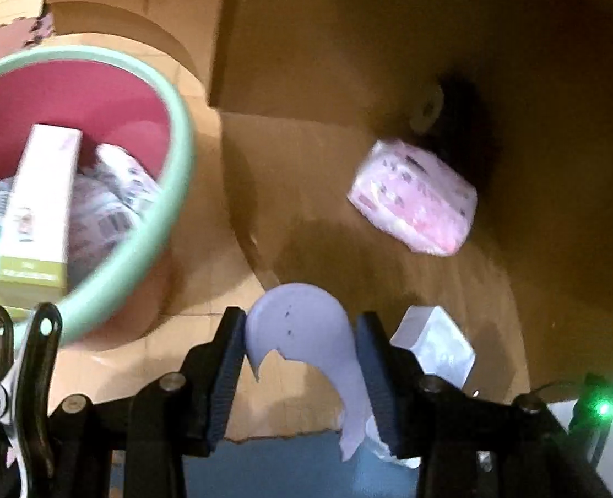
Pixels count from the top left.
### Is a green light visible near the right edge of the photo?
Yes, a green light is visible near the right edge.

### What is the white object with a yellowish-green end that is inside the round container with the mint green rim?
It is a narrow box.

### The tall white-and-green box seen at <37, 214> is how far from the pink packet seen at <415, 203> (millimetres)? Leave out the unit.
336

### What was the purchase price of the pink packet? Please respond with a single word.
Unknown.

